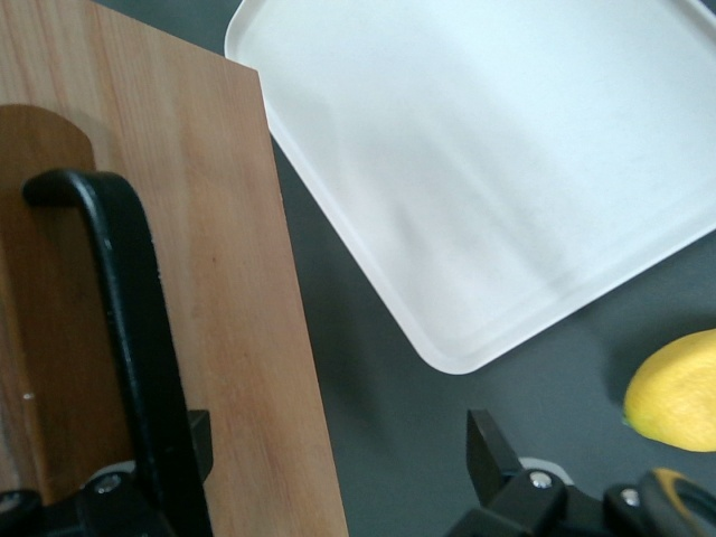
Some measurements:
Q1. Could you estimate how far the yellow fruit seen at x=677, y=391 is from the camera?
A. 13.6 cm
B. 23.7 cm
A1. B

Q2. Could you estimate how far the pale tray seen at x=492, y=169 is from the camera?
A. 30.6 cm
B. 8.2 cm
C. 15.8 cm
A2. A

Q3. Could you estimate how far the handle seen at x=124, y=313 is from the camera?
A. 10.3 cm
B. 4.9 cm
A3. A

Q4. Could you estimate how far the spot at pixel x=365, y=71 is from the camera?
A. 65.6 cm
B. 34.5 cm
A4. B

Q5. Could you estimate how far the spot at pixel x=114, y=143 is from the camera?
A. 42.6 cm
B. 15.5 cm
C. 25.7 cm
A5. B

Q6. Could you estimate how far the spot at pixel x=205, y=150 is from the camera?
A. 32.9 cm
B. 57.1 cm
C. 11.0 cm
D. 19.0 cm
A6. D

